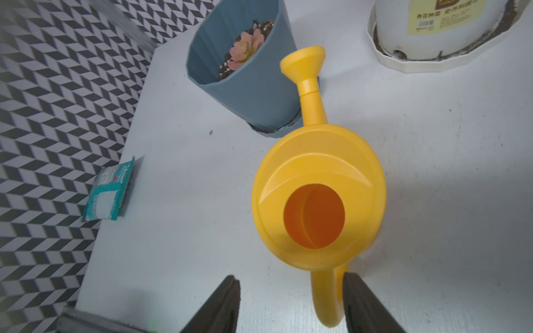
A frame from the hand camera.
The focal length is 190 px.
Q1. How far laterally do the gripper fingers have to travel to be aligned with the blue pot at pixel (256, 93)?
A. right: 2.6 cm
B. left: 2.6 cm
A1. B. left: 2.6 cm

Q2. What's the forward offset of the blue pot from the fingertips along the tool axis?
A. 79.3 cm
B. 16.5 cm
C. 36.1 cm
A2. B. 16.5 cm

Q3. What is the up/down distance the TCP must travel in the tool frame to align with the blue pot?
A. up: 6.9 cm
B. down: 6.9 cm
A3. A. up: 6.9 cm

